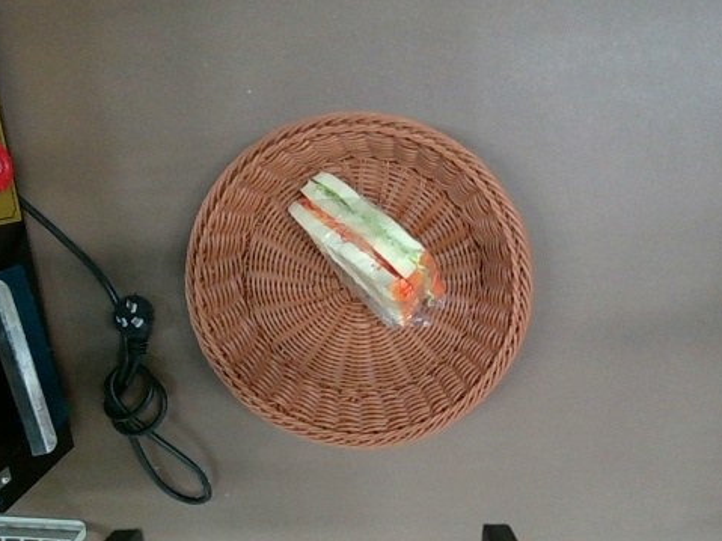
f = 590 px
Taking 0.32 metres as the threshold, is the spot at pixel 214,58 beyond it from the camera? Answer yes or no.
Yes
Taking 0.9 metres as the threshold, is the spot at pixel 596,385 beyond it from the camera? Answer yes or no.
No
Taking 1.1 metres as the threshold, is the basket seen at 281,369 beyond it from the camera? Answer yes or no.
No
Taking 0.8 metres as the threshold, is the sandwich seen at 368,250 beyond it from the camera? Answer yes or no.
No
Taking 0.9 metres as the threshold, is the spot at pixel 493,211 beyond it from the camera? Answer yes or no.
No
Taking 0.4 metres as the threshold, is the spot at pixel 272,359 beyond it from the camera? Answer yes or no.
Yes
